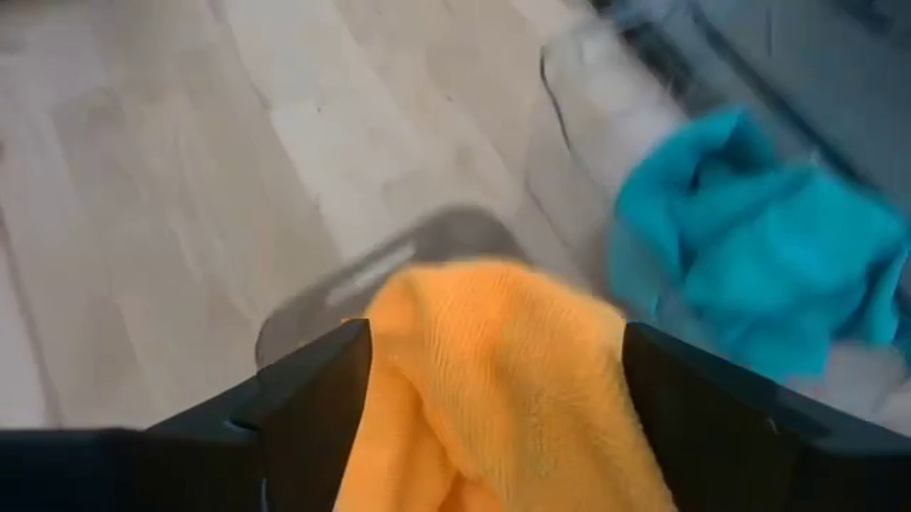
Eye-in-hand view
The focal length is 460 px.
From the jaws, how far left or right is the cloth at pixel <757, 251>? Around 6.1 in right.
Determine the axial distance between the fingertips and the cloth at pixel <757, 251>. The cloth at pixel <757, 251>: 5.6 in.
